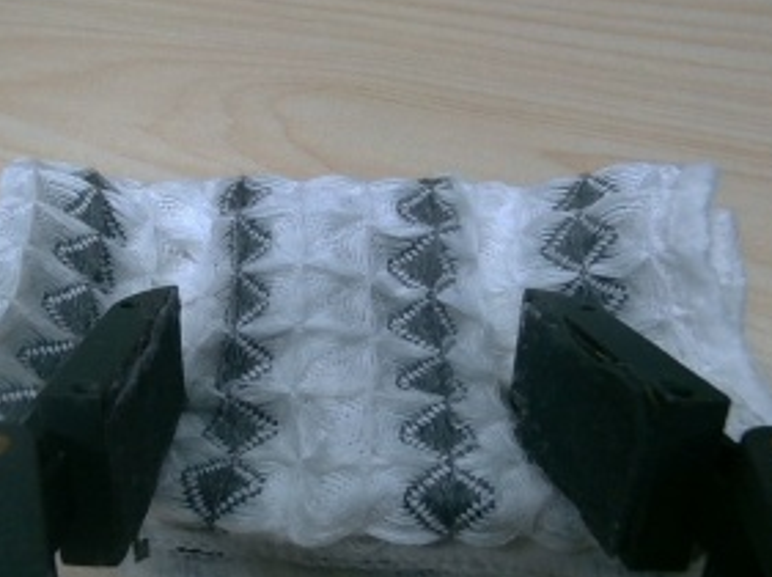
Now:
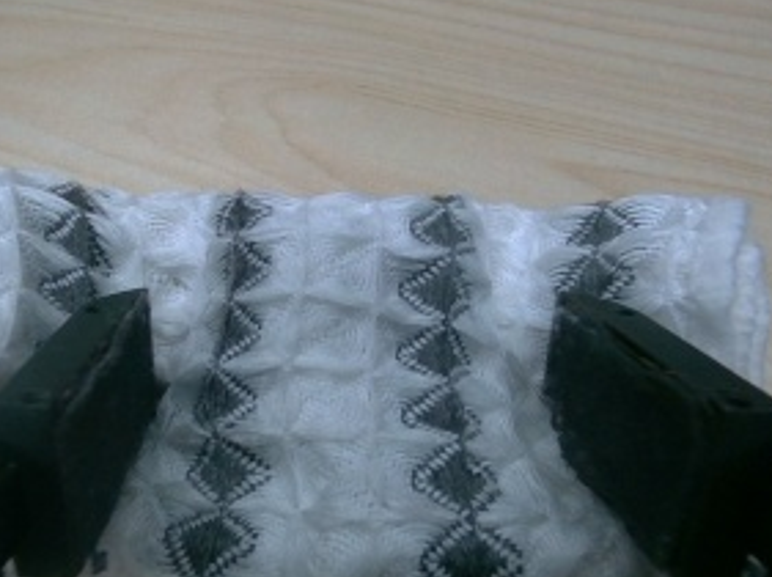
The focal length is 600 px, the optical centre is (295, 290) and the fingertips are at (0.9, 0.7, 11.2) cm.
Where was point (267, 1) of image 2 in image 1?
[273, 15]
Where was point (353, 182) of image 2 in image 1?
[349, 171]
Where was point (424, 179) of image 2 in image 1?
[417, 168]
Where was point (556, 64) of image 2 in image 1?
[544, 62]
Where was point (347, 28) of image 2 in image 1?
[347, 36]
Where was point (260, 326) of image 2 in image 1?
[268, 293]
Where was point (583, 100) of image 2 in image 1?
[570, 93]
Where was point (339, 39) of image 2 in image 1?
[339, 47]
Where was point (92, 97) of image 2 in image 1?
[111, 105]
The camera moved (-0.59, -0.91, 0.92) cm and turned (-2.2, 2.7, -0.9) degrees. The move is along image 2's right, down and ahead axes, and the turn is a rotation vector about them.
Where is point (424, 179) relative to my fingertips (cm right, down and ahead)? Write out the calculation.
Match in image 1: (417, 168)
Lens distortion: small
Corrected for the turn = (417, 168) rotated by (2.2, -2.7, 0.9) degrees = (391, 147)
Shift in x = 391 - 424 = -33 px
Pixels from centre = 391 - 295 = 96 px
Depth = (focal length * move right - pixels from centre * move ahead) / shift = (600 * (-0.59) - 96 * 0.92) / (-33) = (-354 - 88.32) / (-33) = -442.32 / (-33) = 13.4 cm
Right of the camera = (x - centre x) * depth / focal length = (424 - 295) * 13.4 / 600 = 2.9 cm
Down from the camera = (y - centre y) * depth / focal length = (179 - 290) * 13.4 / 600 = -2.5 cm
From the fingertips = (right, down, depth) - fingertips = (2.9, -2.5, 13.4) - (0.9, 0.7, 11.2) = (2.0, -3.2, 2.2) cm
Would the fingertips close on that exact spot? no
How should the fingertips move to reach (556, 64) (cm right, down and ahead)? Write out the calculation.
Match in image 1: (544, 62)
Lens distortion: small
Corrected for the turn = (544, 62) rotated by (2.2, -2.7, 0.9) degrees = (519, 43)
Shift in x = 519 - 556 = -37 px
Pixels from centre = 519 - 295 = 224 px
Depth = (focal length * move right - pixels from centre * move ahead) / shift = (600 * (-0.59) - 224 * 0.92) / (-37) = (-354 - 206.08) / (-37) = -560.08 / (-37) = 15.1 cm
Right of the camera = (x - centre x) * depth / focal length = (556 - 295) * 15.1 / 600 = 6.6 cm
Down from the camera = (y - centre y) * depth / focal length = (64 - 290) * 15.1 / 600 = -5.7 cm
From the fingertips = (right, down, depth) - fingertips = (6.6, -5.7, 15.1) - (0.9, 0.7, 11.2) = (5.7, -6.4, 3.9) cm
Would the fingertips close on that exact spot? no
